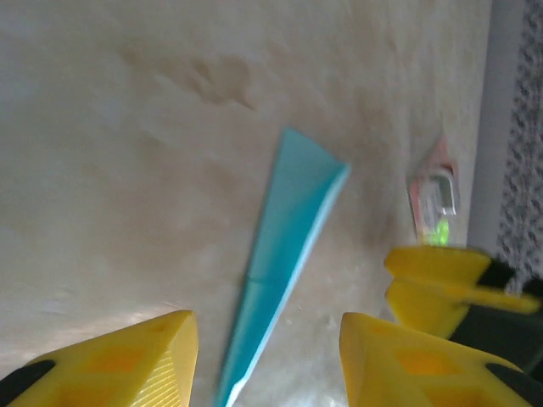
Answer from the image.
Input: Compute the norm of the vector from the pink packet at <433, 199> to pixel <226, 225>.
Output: approximately 30.9 cm
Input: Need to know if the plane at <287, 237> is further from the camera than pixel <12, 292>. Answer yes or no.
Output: yes
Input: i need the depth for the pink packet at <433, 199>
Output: approximately 40.2 cm
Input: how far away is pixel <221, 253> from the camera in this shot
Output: approximately 19.1 cm
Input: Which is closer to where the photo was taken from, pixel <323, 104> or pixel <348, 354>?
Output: pixel <348, 354>
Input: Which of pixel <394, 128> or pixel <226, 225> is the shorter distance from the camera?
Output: pixel <226, 225>
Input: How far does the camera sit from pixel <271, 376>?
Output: approximately 23.6 cm
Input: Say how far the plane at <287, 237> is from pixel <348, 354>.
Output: approximately 14.5 cm
